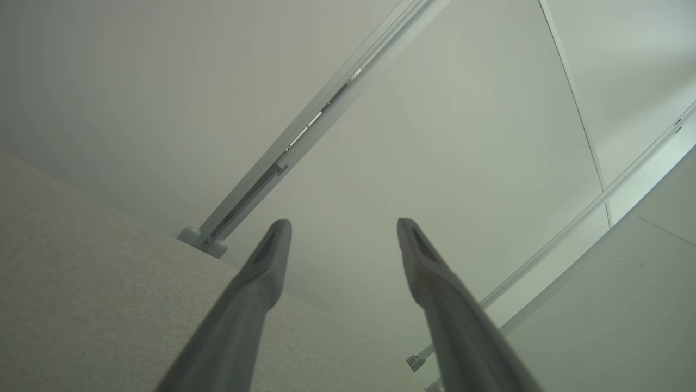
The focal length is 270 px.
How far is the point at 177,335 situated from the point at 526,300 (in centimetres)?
126.2

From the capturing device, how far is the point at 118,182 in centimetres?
54.8

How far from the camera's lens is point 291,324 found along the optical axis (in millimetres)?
419

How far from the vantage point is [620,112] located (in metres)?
0.855

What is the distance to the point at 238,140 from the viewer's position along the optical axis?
1.925ft

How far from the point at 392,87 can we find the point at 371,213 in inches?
13.36

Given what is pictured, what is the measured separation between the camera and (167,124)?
0.530 meters

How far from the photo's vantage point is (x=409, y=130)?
2.299ft

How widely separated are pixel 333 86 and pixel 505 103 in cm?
49.3

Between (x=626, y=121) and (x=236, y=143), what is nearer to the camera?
(x=236, y=143)

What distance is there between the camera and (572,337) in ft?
2.828

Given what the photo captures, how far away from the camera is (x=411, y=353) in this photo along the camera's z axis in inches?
45.76

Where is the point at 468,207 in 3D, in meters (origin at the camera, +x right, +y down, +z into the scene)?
(0.389, -0.001, 0.867)

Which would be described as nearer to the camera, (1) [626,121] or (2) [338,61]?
(2) [338,61]

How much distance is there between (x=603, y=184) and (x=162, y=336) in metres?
1.384

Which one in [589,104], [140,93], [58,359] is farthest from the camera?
[589,104]

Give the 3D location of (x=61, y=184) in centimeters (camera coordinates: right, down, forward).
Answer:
(-33.7, -2.7, 29.8)

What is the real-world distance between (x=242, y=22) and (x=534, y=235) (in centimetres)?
114.6

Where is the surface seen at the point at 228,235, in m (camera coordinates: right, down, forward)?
(-0.312, 0.071, 0.694)

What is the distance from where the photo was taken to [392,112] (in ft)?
2.186

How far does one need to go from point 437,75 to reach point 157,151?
0.660 meters

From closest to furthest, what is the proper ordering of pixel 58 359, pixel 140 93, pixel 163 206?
1. pixel 58 359
2. pixel 140 93
3. pixel 163 206
